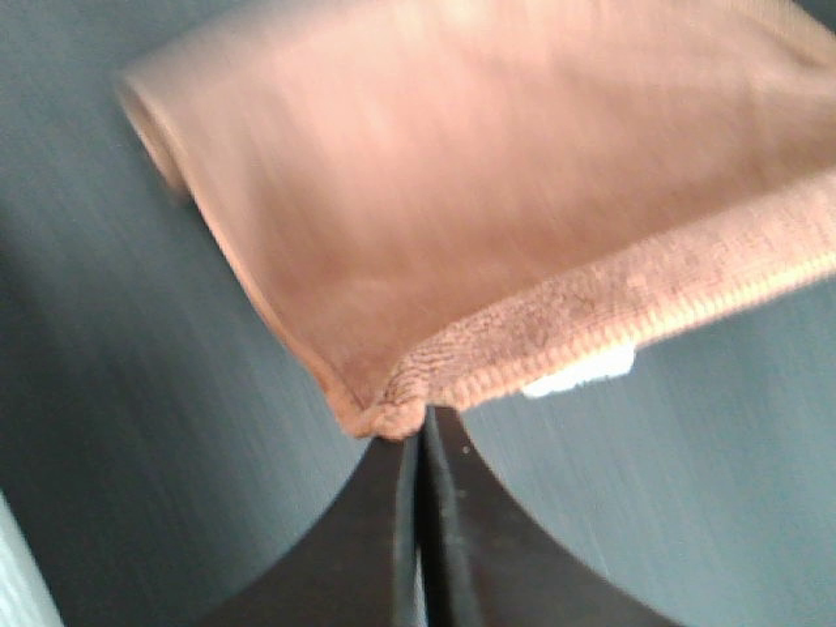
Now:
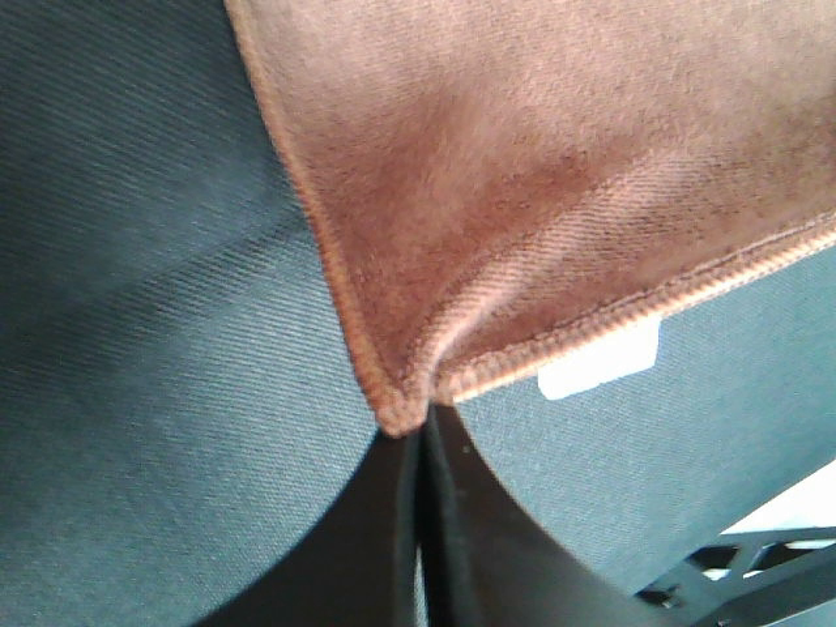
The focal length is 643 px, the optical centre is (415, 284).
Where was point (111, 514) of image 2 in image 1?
out of view
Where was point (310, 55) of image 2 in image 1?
hidden
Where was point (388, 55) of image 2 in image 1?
hidden
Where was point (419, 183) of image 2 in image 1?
hidden
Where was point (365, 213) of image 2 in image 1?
hidden
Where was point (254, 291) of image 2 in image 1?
hidden
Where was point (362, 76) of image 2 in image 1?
hidden
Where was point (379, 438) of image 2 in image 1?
on the gripper
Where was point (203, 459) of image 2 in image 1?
out of view
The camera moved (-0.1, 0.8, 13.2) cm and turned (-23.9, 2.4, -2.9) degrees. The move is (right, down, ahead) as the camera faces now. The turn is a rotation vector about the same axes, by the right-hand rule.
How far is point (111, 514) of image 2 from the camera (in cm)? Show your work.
Match in image 1: out of view, so can't triangulate
Depth by eye ≈ 19.1 cm
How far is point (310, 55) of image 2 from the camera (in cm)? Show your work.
Match in image 1: hidden, so can't triangulate
Depth by eye ≈ 15.9 cm
